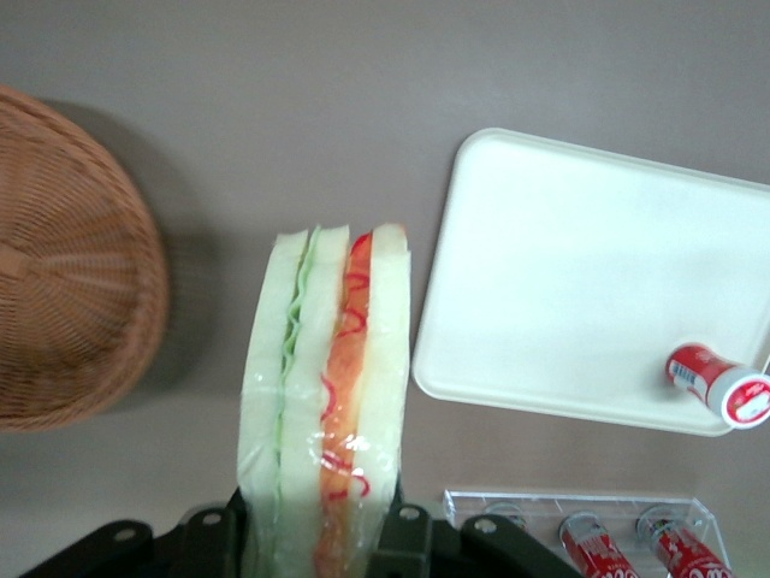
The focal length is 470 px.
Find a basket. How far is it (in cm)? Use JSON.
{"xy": [67, 265], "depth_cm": 41.5}
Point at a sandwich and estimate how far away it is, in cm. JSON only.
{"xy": [324, 399], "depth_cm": 13.5}
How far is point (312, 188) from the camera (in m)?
0.425
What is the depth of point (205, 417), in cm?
47.4
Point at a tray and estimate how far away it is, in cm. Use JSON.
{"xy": [579, 290], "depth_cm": 46.2}
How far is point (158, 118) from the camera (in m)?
0.402
